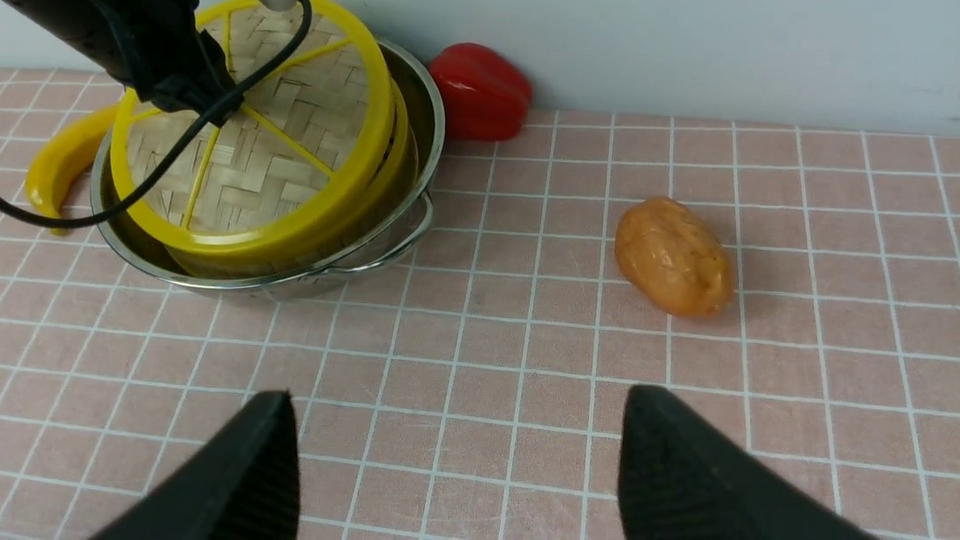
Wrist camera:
The orange potato appears at a camera distance of 20 inches.
Judging from the image, the orange potato is about 4 inches long.
The camera is separated from the red pepper by 25 inches.
